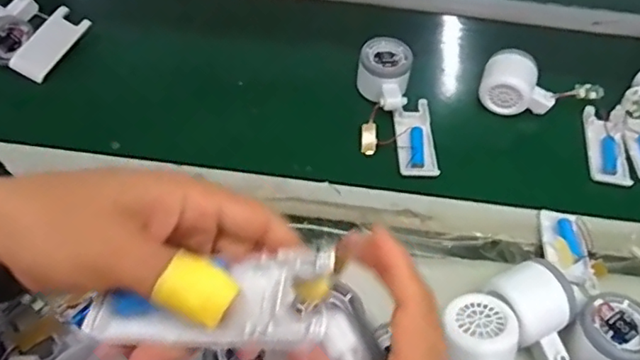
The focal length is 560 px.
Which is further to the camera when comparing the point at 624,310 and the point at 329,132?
the point at 329,132

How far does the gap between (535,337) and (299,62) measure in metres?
0.504

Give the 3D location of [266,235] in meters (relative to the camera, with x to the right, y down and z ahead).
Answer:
(-0.023, 0.024, 0.251)

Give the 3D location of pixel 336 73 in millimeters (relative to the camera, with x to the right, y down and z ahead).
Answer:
(25, -157, 800)

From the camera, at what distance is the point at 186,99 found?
814mm

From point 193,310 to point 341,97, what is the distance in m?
0.618

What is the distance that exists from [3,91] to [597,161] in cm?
90.6

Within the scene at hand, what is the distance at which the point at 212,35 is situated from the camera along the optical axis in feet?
2.551

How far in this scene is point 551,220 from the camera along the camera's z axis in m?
0.539

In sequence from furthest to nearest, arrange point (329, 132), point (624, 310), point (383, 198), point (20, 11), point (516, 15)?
point (329, 132) > point (516, 15) > point (20, 11) > point (383, 198) > point (624, 310)

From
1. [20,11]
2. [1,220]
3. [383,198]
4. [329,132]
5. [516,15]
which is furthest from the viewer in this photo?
[329,132]

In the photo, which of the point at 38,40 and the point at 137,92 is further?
the point at 137,92

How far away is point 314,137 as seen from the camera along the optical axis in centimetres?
83.1

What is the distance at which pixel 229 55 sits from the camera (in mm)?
794

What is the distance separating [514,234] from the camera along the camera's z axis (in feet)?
1.760

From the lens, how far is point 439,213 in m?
0.556

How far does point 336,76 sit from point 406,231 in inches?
13.43

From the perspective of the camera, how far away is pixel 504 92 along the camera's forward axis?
605 mm

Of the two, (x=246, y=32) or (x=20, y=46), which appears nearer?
(x=20, y=46)

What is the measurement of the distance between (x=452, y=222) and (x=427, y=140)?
0.096m

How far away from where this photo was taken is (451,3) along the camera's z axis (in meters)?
0.748

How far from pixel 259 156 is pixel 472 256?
415 mm

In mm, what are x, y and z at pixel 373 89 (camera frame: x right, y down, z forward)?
(60, -102, 614)
